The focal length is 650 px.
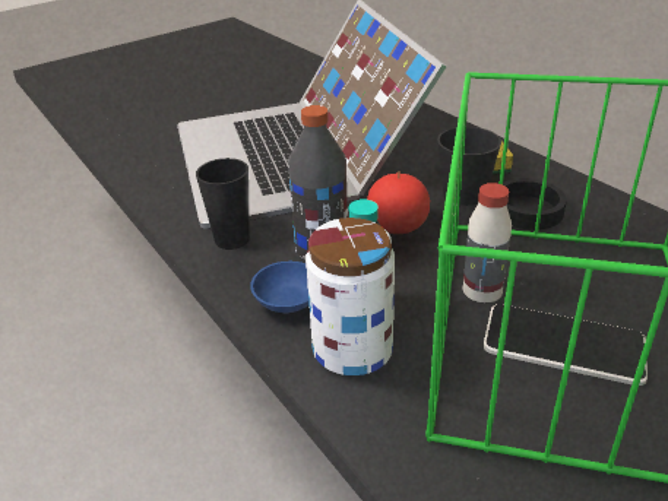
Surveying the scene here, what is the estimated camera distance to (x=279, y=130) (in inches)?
43.67

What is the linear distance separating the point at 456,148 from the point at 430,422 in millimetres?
248

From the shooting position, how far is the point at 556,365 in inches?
26.51

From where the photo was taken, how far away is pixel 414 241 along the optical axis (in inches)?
33.79

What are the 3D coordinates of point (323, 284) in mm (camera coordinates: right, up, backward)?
(-10, -31, -607)

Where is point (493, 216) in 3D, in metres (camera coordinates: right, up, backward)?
(0.168, 0.036, -0.697)

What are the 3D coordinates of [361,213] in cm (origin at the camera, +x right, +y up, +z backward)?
(2.8, 3.8, -66.8)

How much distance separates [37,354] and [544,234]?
1.359m

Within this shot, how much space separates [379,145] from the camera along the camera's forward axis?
92.8 cm

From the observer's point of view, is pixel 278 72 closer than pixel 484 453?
No

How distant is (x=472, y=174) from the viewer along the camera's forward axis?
34.81 inches

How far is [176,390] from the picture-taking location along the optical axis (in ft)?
5.132

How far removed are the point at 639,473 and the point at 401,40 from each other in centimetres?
65.3

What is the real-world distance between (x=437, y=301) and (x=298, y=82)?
0.904 meters

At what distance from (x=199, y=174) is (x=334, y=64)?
42.2 centimetres

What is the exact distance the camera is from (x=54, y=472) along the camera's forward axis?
1390 millimetres

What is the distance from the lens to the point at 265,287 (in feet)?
2.547

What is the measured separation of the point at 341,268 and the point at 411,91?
0.401m

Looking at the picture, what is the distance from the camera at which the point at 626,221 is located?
2.665 feet
